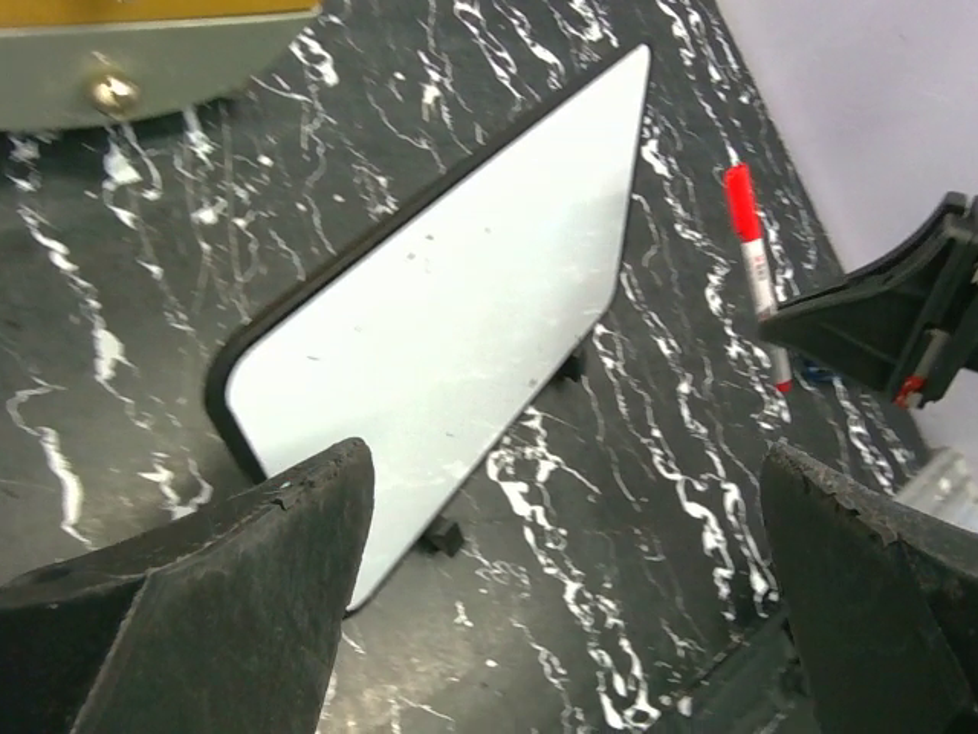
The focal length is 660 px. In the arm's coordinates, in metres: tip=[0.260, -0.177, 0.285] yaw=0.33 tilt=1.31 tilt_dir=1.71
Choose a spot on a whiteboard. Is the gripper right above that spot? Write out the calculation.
Whiteboard: at (404, 355)
Spot straight below the gripper: (287, 557)
Error right in the image ≈ 0.004 m
Error up in the image ≈ 0.070 m
Image right, in the arm's axes = (cos(yaw), sin(yaw)) = (cos(0.33), sin(0.33)) = (0.946, 0.324)
Image up, in the arm's axes = (-sin(yaw), cos(yaw)) = (-0.324, 0.946)
Move = error right × image right + error up × image up = 0.004 × (0.946, 0.324) + 0.070 × (-0.324, 0.946) = (-0.019, 0.068) m
New position = tip + move = (0.260, -0.177) + (-0.019, 0.068) = (0.241, -0.109) m
Length of the move = √((-0.019)² + 0.068²) = 0.071 m
Lined up (within 0.02 m)? 0.071 ≥ 0.02, so no
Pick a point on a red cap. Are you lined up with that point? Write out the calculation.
Red cap: at (741, 202)
Spot straight below the gripper: (287, 557)
Error right in the image ≈ 0.170 m
Error up in the image ≈ 0.185 m
Image right, in the arm's axes = (cos(yaw), sin(yaw)) = (cos(0.33), sin(0.33)) = (0.946, 0.324)
Image up, in the arm's axes = (-sin(yaw), cos(yaw)) = (-0.324, 0.946)
Move = error right × image right + error up × image up = 0.170 × (0.946, 0.324) + 0.185 × (-0.324, 0.946) = (0.101, 0.230) m
New position = tip + move = (0.260, -0.177) + (0.101, 0.230) = (0.361, 0.053) m
Length of the move = √(0.101² + 0.230²) = 0.251 m
Lined up (within 0.02 m)? 0.251 ≥ 0.02, so no
